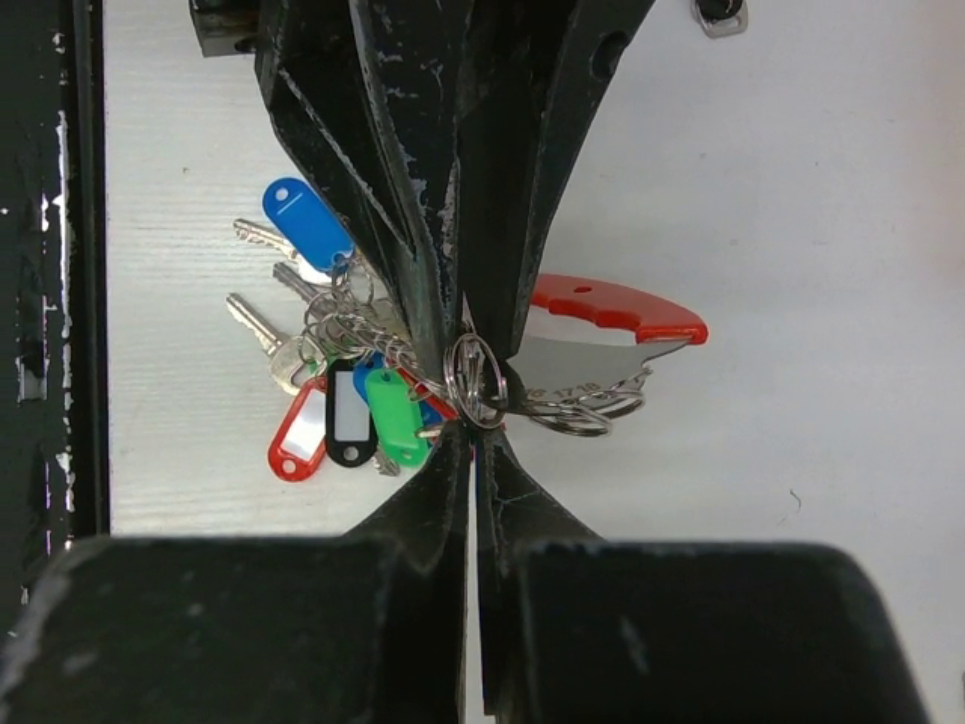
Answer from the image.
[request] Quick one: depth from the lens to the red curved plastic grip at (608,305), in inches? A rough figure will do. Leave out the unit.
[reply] 7
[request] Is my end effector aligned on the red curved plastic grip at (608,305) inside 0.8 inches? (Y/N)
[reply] N
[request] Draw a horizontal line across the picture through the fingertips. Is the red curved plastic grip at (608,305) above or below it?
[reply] above
